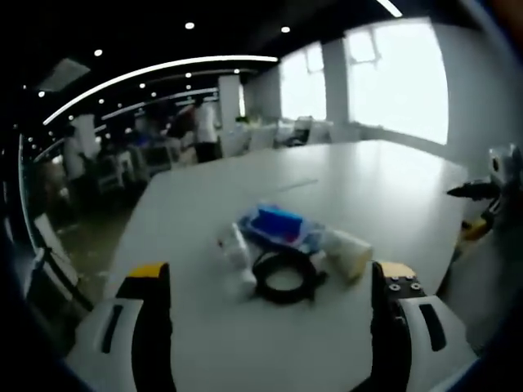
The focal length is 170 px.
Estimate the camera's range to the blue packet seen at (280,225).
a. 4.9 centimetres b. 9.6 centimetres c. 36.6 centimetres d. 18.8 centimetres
c
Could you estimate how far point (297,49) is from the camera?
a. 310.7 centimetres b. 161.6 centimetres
a
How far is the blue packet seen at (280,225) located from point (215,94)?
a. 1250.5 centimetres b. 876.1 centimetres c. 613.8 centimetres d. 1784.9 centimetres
c
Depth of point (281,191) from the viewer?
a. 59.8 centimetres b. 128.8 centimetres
a
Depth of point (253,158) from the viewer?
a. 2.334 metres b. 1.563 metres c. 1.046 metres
c
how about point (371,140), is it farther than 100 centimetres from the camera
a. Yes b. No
a
